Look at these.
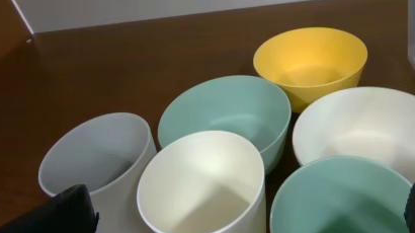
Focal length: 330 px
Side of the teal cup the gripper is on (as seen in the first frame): left
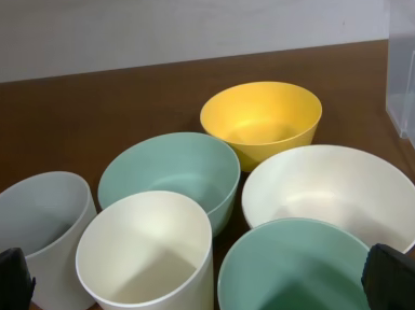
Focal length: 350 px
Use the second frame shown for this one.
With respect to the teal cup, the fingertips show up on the left side of the frame.
